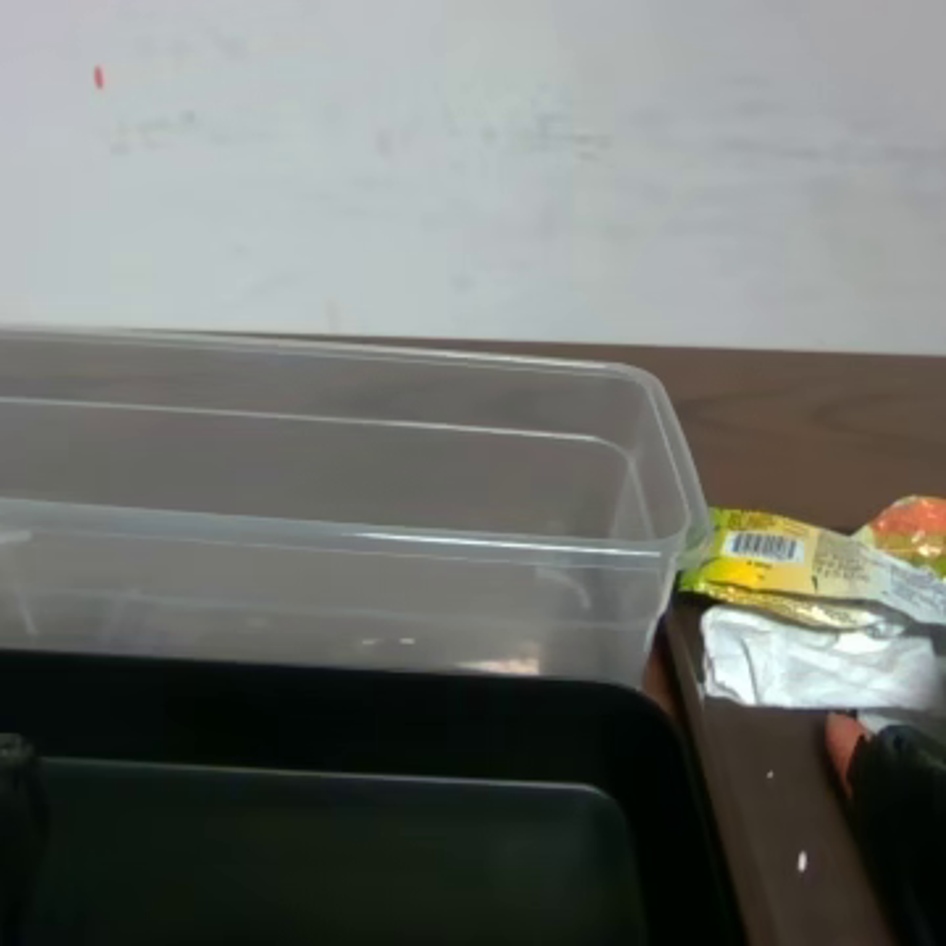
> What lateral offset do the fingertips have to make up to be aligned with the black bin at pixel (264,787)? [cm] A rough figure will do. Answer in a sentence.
Measured sideways from the fingers, the position of the black bin at pixel (264,787) is 6 cm left.
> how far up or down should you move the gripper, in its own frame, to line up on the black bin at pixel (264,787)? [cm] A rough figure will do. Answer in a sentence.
The TCP, moving up or down in the gripper frame to center on the black bin at pixel (264,787), needs to go 14 cm down.
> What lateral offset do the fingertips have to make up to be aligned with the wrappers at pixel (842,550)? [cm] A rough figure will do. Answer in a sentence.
Measured sideways from the fingers, the position of the wrappers at pixel (842,550) is 16 cm right.
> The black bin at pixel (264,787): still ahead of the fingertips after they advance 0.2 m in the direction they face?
no
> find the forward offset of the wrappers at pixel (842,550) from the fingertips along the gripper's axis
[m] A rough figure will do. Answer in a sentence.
Looking down the gripper's axis, the fingertips are behind the wrappers at pixel (842,550) by 0.23 m.
